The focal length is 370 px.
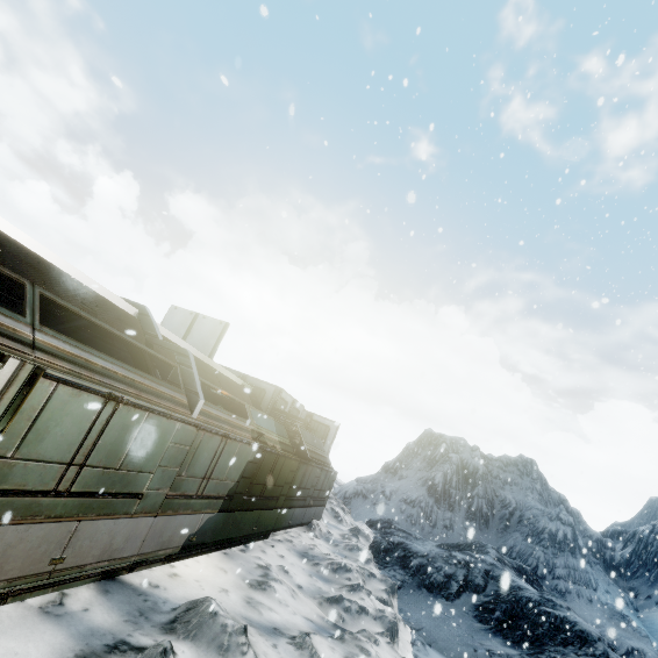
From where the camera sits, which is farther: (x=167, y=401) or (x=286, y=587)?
(x=286, y=587)

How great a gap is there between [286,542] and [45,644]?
1021 cm

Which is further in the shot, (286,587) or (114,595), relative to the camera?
(286,587)

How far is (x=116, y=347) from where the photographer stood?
11801mm

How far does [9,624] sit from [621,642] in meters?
30.4

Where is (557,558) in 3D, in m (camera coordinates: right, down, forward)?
(16.54, 16.75, 27.32)

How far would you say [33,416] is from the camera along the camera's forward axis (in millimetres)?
4363

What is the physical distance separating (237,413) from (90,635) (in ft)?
34.3

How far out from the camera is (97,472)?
214 inches

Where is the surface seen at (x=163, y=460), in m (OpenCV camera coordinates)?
(-3.07, 2.46, 6.76)

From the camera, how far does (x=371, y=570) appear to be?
15432mm

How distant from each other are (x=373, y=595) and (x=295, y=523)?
395 cm

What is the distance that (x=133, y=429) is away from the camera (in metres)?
5.88

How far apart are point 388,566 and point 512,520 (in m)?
19.5

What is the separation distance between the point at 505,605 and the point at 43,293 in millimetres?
19324

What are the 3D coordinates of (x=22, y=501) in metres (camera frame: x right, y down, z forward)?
(-3.84, 2.17, 4.51)

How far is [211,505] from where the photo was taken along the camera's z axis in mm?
8752

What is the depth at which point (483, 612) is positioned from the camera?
50.2 ft

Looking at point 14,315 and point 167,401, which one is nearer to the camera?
point 14,315

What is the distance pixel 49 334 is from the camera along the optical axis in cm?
492

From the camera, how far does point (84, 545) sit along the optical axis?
5580 millimetres

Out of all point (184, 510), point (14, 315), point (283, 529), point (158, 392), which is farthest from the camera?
point (283, 529)

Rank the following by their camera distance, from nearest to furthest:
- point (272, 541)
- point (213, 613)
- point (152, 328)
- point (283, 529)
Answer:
point (213, 613) → point (152, 328) → point (272, 541) → point (283, 529)
